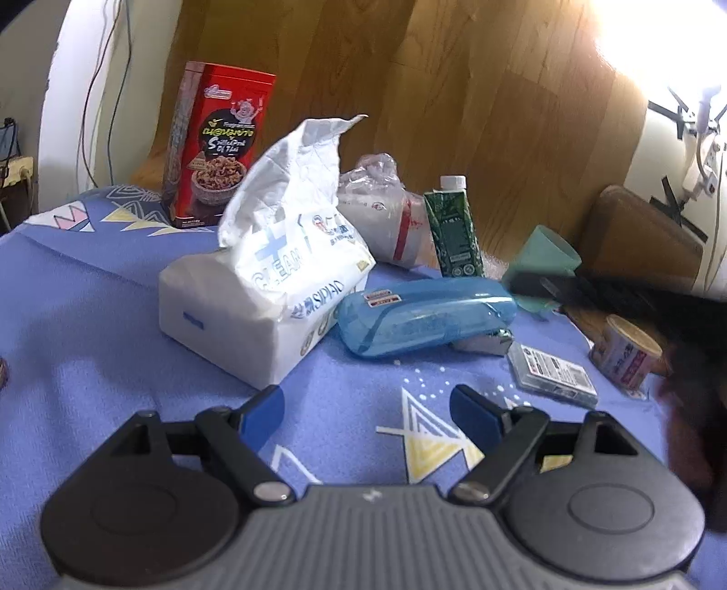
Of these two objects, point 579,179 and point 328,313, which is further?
point 579,179

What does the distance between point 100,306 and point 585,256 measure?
606 mm

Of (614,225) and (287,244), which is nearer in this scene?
(287,244)

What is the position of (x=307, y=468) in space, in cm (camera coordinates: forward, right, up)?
(13.9, -2.9, -7.0)

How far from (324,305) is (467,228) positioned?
22.1 cm

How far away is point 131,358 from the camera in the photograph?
0.155 meters

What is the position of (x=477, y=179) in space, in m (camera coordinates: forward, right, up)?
(0.444, 0.152, 0.190)

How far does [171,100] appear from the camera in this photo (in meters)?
0.377

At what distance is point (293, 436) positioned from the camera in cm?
15.2

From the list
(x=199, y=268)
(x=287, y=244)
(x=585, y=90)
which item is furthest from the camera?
(x=585, y=90)

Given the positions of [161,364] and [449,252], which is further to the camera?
[449,252]

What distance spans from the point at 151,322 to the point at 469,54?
48.2cm

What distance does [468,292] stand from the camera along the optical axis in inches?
10.16

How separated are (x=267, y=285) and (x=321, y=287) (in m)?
0.037

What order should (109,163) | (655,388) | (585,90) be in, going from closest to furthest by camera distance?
(655,388)
(585,90)
(109,163)

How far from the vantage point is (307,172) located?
0.206 metres

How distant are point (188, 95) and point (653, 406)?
0.601m

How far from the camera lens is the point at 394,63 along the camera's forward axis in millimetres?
365

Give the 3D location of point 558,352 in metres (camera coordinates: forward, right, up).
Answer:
(0.321, 0.199, -0.043)

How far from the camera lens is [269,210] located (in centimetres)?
16.5

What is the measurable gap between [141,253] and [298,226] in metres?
0.169

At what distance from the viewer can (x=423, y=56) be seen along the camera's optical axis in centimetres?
35.7

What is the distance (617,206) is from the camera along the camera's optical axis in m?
0.417
